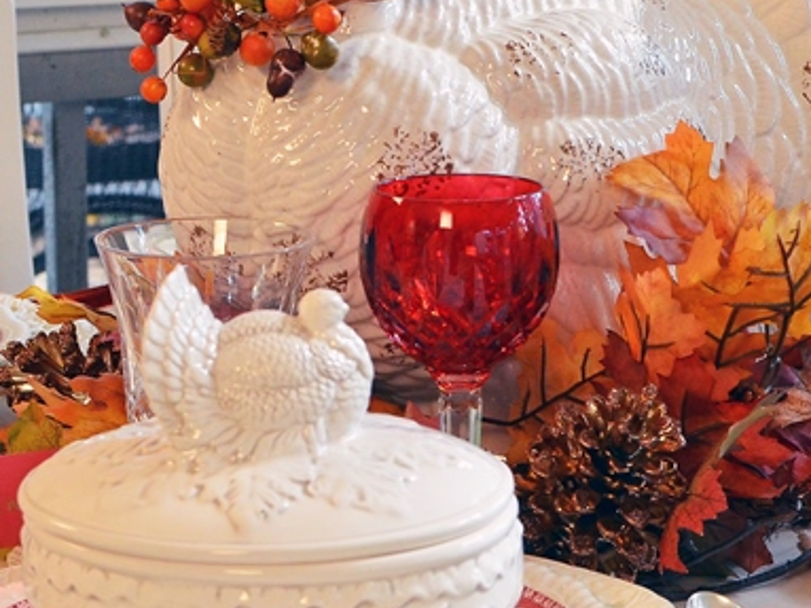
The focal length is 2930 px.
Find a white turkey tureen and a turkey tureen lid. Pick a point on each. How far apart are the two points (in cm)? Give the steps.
White turkey tureen: pixel (269, 543), depth ≈ 92.1 cm
Turkey tureen lid: pixel (261, 452), depth ≈ 94.4 cm
Offset in the image plane ≈ 2.7 cm
Depth offset = 94.4 - 92.1 = 2.3 cm
Straight-line distance = √(offset in the image plane² + depth offset²) = √(2.7² + 2.3²) = 3.5 cm
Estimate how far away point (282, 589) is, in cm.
92.1
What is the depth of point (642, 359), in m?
1.175
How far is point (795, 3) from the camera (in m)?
1.401
